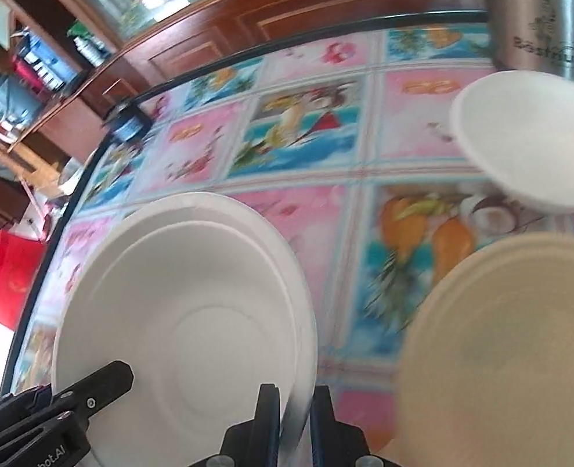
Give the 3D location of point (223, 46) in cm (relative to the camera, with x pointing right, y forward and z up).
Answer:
(-22.2, 114.3, 67.6)

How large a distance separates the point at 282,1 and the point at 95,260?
108.4 centimetres

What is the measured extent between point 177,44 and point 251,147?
107.6 cm

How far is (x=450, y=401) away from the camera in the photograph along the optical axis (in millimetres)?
155

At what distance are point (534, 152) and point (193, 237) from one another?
0.242 meters

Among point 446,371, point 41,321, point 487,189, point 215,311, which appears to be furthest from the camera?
point 41,321

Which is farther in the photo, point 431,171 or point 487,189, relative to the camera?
point 431,171

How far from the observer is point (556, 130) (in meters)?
0.206

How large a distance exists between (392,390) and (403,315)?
45 mm

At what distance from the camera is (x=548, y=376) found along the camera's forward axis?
0.461 ft

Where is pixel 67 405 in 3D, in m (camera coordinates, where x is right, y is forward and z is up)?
(-0.104, 0.129, -0.074)

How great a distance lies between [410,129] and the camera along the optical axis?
0.904 ft

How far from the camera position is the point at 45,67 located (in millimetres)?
1287

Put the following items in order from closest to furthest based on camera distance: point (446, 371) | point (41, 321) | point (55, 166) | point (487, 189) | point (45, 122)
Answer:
point (446, 371) < point (487, 189) < point (41, 321) < point (45, 122) < point (55, 166)

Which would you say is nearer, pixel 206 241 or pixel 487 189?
pixel 206 241

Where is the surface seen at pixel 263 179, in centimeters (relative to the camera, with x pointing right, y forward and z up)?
(-2.0, 31.4, 4.8)

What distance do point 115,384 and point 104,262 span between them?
66 mm

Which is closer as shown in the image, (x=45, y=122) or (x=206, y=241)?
(x=206, y=241)

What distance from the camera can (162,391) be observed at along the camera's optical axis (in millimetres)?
178

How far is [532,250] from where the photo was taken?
0.145 m

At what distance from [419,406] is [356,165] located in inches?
7.59

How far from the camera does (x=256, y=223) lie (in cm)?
14.9

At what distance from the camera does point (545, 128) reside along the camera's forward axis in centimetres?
21.1
